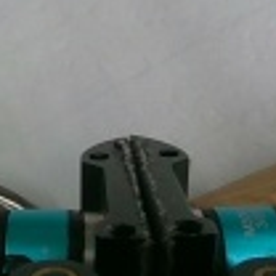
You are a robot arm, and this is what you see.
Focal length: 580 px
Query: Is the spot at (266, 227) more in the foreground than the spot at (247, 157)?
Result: yes
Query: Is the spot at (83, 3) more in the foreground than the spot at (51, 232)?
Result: no
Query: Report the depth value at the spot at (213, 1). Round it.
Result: about 13 cm
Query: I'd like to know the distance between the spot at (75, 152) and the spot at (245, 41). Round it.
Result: about 4 cm
